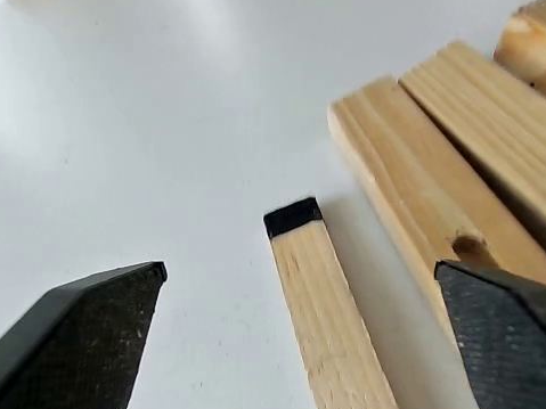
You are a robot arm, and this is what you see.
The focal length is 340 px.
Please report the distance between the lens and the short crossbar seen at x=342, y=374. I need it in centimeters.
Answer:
Close to 11.1 cm.
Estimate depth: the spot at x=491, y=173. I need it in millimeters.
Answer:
142 mm from the camera.
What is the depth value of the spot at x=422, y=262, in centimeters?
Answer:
Close to 12.5 cm.
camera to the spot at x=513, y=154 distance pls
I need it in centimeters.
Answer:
Around 14.1 cm.
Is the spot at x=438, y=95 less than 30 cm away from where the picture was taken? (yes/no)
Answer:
Yes
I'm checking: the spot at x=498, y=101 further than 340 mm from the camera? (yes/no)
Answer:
No
